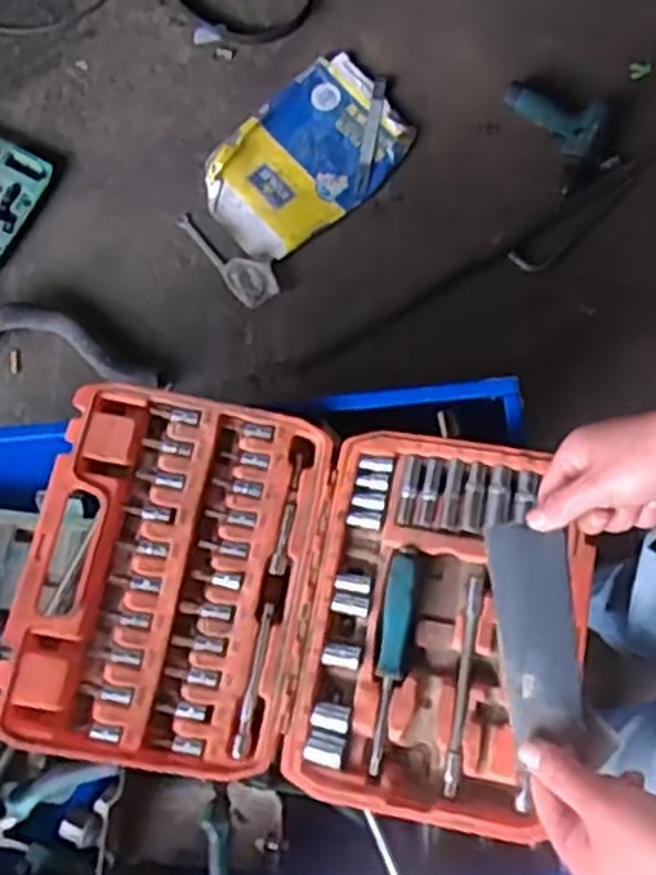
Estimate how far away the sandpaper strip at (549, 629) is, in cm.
53.0
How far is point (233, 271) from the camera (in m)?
1.378
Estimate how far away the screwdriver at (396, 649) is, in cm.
60.6
